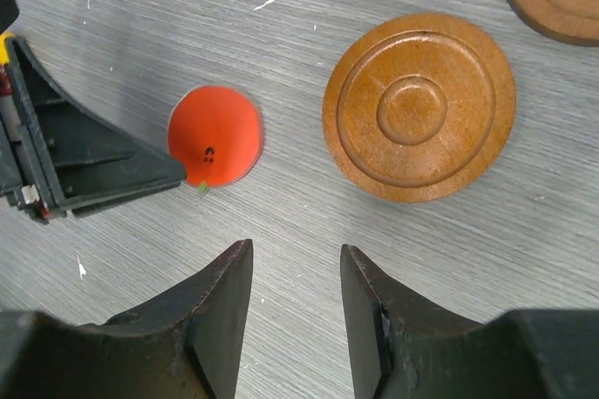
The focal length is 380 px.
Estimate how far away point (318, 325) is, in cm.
26.2
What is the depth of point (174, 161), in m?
0.259
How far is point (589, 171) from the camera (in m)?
0.195
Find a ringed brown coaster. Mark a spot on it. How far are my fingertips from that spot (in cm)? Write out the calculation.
Where the fingertips would meet: pixel (293, 251), depth ≈ 14.9 cm
Ringed brown coaster: pixel (419, 112), depth ≈ 22.2 cm
Forward = object depth - fingertip depth = 22.2 - 14.9 = 7.3 cm
Right of the fingertips ≈ 7.4 cm
Down from the fingertips ≈ -7.4 cm
Straight-line distance = √(forward² + right² + down²) = √(7.3² + 7.4² + (-7.4)²) = 12.8 cm
